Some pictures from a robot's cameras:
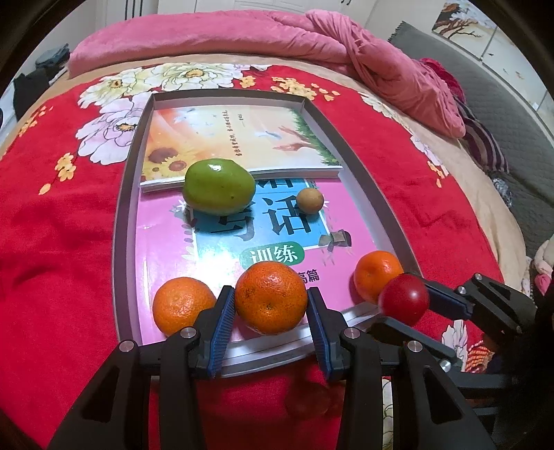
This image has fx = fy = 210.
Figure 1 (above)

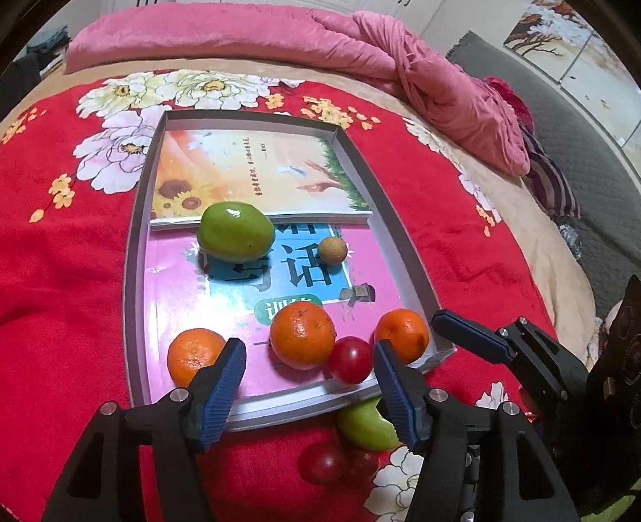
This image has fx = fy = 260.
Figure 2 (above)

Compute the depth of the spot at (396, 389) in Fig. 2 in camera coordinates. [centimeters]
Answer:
Roughly 7.8cm.
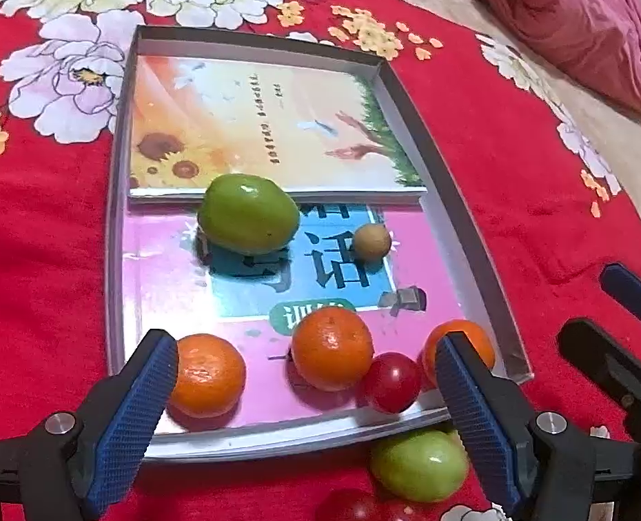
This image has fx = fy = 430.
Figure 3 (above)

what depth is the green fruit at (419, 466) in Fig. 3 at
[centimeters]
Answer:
Roughly 18.5cm.
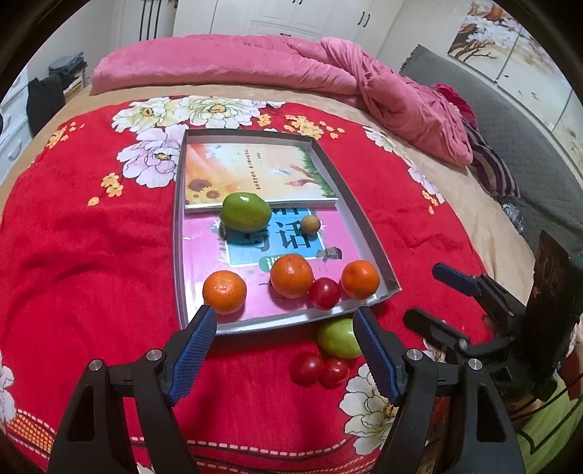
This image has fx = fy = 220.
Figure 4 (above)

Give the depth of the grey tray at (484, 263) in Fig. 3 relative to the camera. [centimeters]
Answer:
Roughly 26.7cm.
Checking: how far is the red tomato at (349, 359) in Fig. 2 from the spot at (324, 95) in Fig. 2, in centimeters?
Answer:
Roughly 42.4cm.
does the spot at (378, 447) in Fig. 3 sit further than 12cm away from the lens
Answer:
Yes.
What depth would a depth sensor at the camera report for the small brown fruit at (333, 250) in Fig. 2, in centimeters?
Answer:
Roughly 20.3cm.
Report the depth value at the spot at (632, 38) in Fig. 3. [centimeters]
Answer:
Roughly 56.8cm.
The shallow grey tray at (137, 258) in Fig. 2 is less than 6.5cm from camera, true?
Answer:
No.
